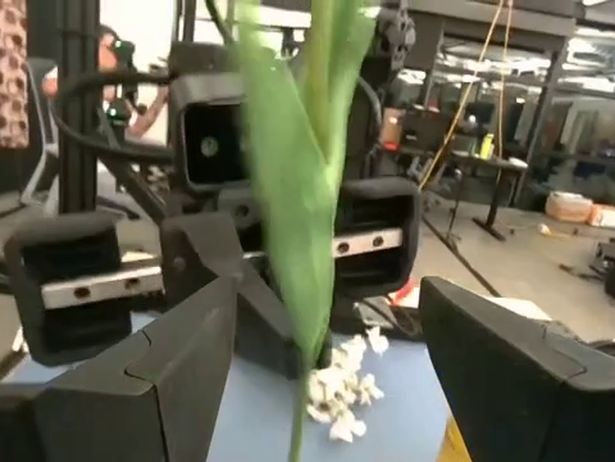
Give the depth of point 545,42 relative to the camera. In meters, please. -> Around 4.088 metres
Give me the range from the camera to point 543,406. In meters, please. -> Around 0.063 metres
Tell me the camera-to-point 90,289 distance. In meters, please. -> Around 0.174 metres
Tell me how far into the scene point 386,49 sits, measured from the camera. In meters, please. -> Around 0.436 metres
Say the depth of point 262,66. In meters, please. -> Around 0.091 metres
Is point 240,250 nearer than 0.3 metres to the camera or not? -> Yes
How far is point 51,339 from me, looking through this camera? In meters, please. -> Around 0.177 metres
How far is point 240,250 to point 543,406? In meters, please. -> Around 0.121 metres
